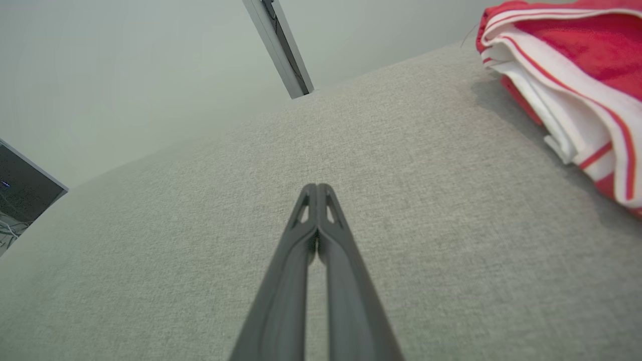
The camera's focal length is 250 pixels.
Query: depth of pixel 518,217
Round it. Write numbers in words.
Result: thirteen centimetres
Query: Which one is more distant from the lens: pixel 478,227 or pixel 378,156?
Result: pixel 378,156
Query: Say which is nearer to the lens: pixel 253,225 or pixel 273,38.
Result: pixel 253,225
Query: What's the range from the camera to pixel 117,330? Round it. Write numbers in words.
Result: eighteen centimetres
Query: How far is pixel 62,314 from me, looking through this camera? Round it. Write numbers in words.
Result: twenty-one centimetres
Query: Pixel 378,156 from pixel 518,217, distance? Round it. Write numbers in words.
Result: ten centimetres
